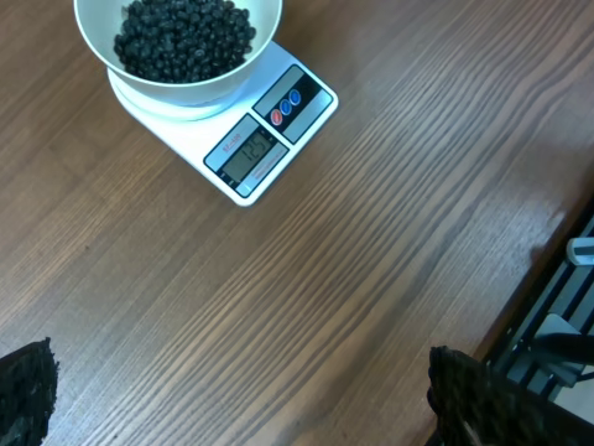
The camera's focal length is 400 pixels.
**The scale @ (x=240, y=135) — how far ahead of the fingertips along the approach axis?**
around 31.3 centimeters

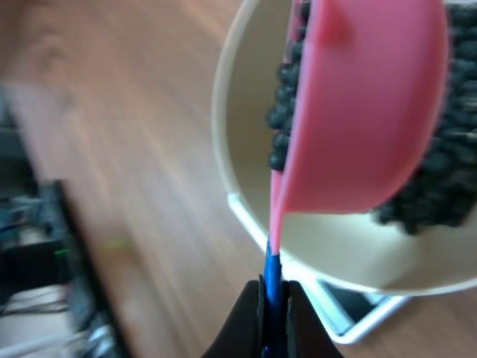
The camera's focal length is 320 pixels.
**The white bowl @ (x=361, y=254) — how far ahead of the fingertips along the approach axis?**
around 5.3 centimeters

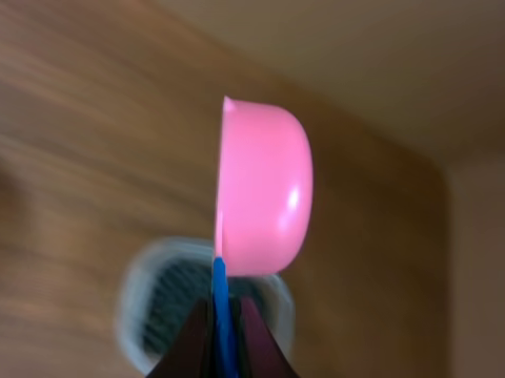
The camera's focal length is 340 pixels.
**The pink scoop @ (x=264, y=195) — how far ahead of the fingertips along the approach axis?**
around 2.1 centimeters

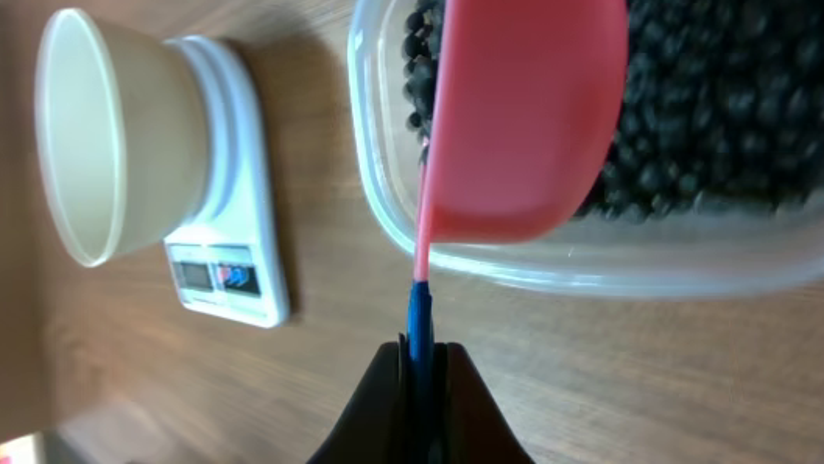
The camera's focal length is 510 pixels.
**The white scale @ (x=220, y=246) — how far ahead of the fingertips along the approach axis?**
around 25.5 centimeters

